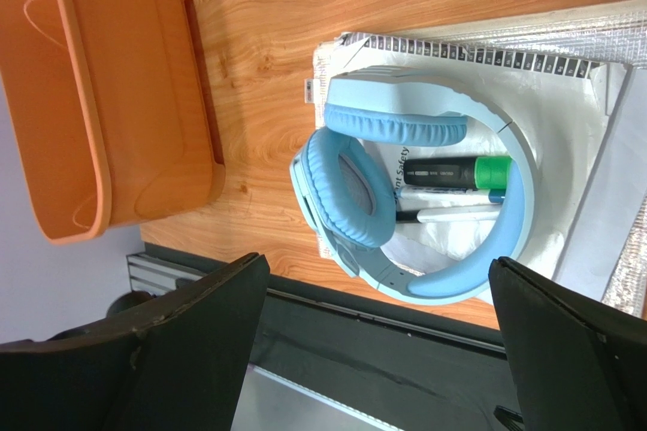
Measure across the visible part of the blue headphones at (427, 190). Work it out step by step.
True size ≈ 19.3 cm
Edge pixels: (312, 135), (527, 238)
Apparent size = √((527 - 312)² + (238 - 135)²) = 238 px
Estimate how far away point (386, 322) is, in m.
0.432
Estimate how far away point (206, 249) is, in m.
0.630
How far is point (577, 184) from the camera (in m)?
0.288
